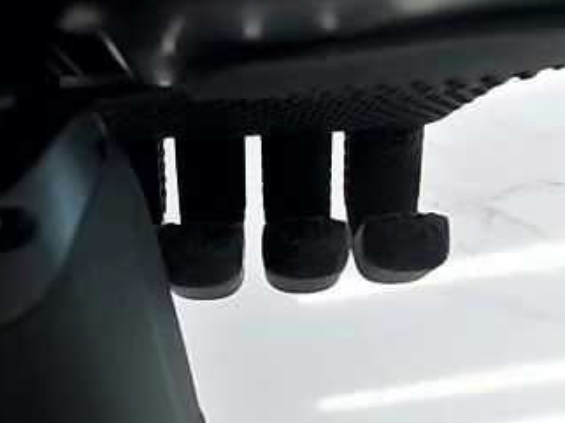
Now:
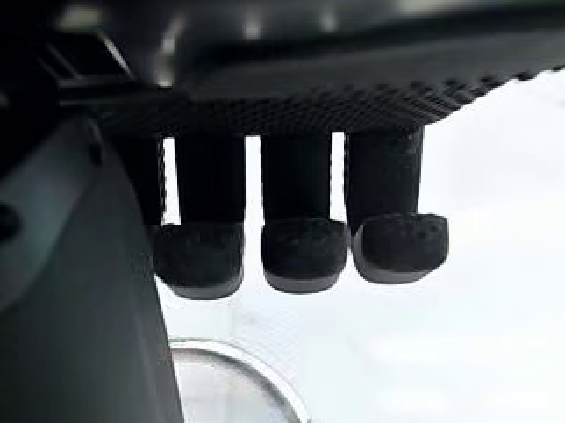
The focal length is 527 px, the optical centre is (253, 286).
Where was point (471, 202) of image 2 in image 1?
[369, 308]
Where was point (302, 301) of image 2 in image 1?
[217, 415]
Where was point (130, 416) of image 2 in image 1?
on the gripper
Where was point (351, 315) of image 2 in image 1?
out of view
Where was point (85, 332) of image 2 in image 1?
on the gripper
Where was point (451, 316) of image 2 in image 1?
out of view
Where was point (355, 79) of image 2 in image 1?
on the gripper
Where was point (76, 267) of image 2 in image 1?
on the gripper
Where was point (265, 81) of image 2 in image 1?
on the gripper
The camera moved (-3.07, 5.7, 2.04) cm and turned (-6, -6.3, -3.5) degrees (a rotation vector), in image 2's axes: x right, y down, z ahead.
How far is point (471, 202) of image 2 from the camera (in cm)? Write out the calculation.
Match in image 1: (369, 308)
Lens distortion: small
Without the rotation = (369, 308) rotated by (6, 6.3, 3.5) degrees = (432, 262)
Disparity in y = 262 - 202 = 60 px
Pixels from centre = 262 - 286 = -24 px
Depth = (focal length * move down - pixels from centre * move ahead) / disparity = (527 * 5.7 - (-24) * 2.04) / 60 = (3003.9 - (-48.96)) / 60 = 3052.86 / 60 = 50.9 cm
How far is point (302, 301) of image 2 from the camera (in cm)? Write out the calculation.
Match in image 1: (217, 415)
Lens distortion: small
Without the rotation = (217, 415) rotated by (6, 6.3, 3.5) degrees = (269, 357)
Disparity in y = 357 - 301 = 56 px
Pixels from centre = 357 - 286 = 71 px
Depth = (focal length * move down - pixels from centre * move ahead) / disparity = (527 * 5.7 - 71 * 2.04) / 56 = (3003.9 - 144.84) / 56 = 2859.06 / 56 = 51.1 cm
